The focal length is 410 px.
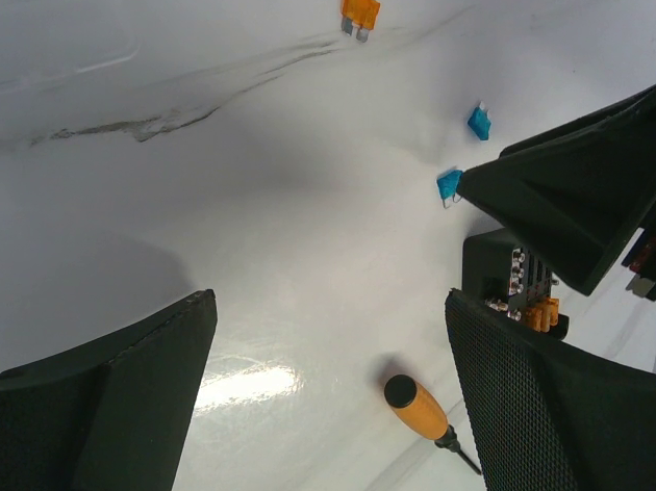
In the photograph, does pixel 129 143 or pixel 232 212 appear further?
pixel 232 212

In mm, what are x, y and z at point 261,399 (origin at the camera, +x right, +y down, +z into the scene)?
(-30, 70, 185)

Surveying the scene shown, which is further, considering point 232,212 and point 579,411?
point 232,212

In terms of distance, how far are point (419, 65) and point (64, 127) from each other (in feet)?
0.55

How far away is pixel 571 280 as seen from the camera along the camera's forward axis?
0.17 metres

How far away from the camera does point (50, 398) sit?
65 millimetres

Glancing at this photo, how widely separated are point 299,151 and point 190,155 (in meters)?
0.05

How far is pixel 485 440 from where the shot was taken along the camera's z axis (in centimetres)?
11.2

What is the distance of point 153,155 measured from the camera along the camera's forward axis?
0.467 feet

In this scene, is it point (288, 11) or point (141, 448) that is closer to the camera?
point (141, 448)

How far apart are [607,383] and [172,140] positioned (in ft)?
0.47

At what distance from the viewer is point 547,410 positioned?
80 mm

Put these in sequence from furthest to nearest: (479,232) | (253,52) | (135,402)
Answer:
(479,232)
(253,52)
(135,402)

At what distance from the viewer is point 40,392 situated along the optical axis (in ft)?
0.21

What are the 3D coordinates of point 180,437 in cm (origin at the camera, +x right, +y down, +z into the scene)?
(-4.3, 5.7, 11.9)

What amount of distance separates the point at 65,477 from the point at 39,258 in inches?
3.13

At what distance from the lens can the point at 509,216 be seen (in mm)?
190

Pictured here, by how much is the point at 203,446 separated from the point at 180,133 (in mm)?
128

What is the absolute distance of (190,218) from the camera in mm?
153

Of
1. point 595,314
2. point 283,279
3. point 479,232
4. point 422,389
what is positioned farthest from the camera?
point 595,314

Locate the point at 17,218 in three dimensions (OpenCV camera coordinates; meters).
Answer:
(-0.094, -0.008, 0.122)

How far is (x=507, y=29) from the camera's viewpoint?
10.00 inches

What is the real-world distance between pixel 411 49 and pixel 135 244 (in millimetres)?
163
